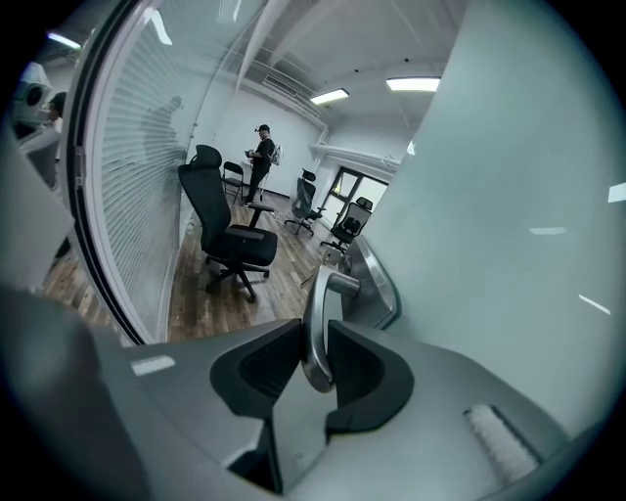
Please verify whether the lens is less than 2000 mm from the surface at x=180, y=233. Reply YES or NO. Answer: YES.
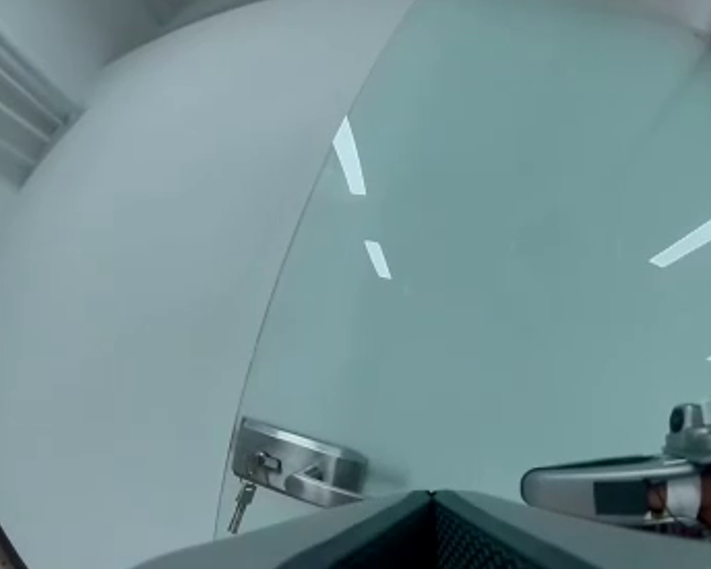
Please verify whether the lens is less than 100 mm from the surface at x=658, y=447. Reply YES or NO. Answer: NO.
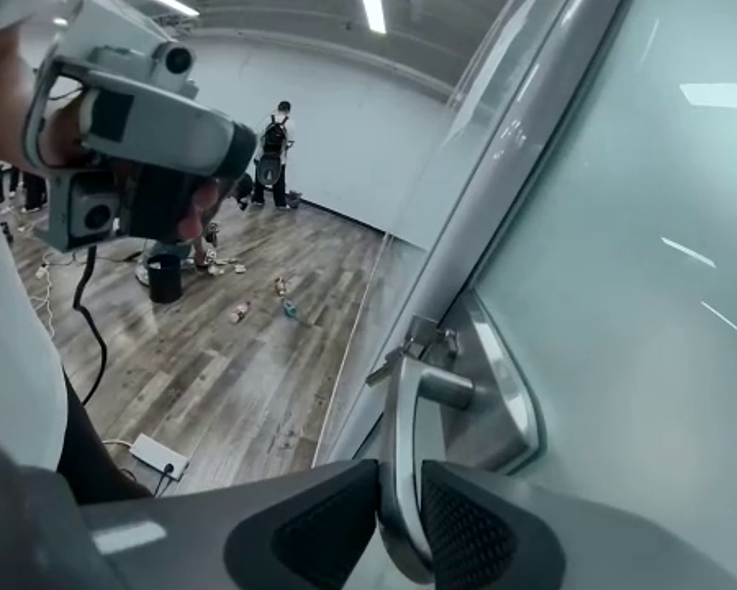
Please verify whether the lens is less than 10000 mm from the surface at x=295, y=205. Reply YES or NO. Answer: YES.
